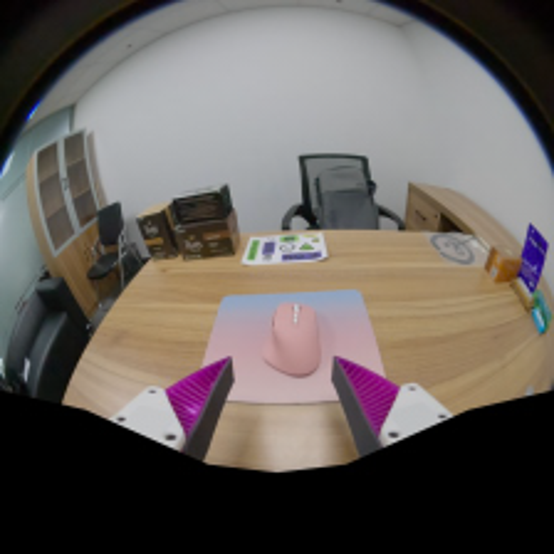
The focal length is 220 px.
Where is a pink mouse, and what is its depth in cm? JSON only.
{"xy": [293, 347], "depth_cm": 27.2}
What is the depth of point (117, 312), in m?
0.412
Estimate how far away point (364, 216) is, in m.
1.033
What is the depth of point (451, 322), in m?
0.288
